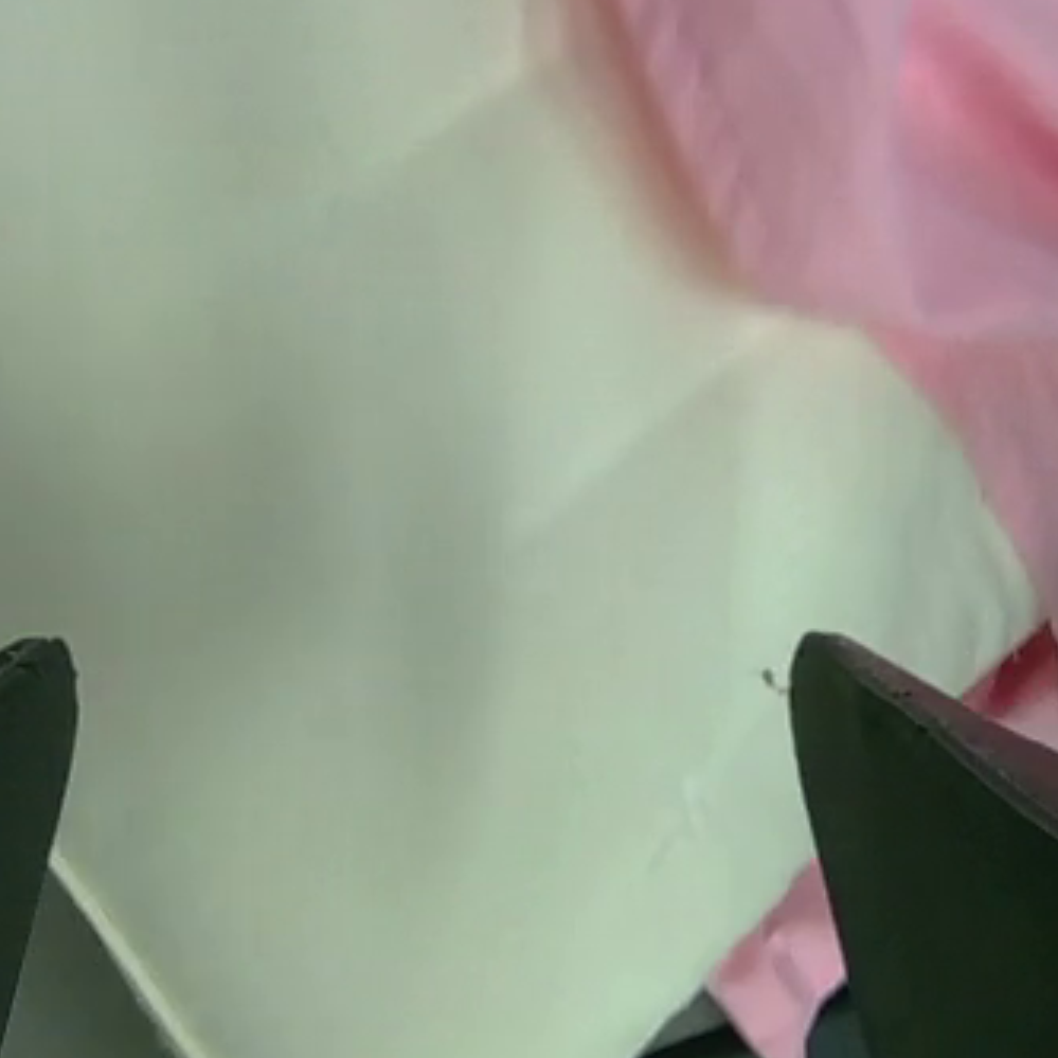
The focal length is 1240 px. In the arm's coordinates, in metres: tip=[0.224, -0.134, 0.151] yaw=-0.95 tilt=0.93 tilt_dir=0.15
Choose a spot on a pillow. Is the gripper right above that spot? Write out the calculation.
Pillow: at (109, 154)
Spot straight below the gripper: (116, 558)
Error right in the picture ~ -0.001 m
Error up in the picture ~ 0.082 m
Picture right, in the arm's axes = (cos(yaw), sin(yaw)) = (cos(-0.95), sin(-0.95)) = (0.582, -0.813)
Picture up, in the arm's axes = (-sin(yaw), cos(yaw)) = (0.813, 0.582)
Move = error right * picture right + error up * picture up = -0.001 * (0.582, -0.813) + 0.082 * (0.813, 0.582) = (0.066, 0.049) m
New position = tip + move = (0.224, -0.134) + (0.066, 0.049) = (0.290, -0.085) m
Distance to move = sqrt(0.066**2 + 0.049**2) = 0.082 m
Lined up (within 0.02 m)? 0.082 >= 0.02, so no
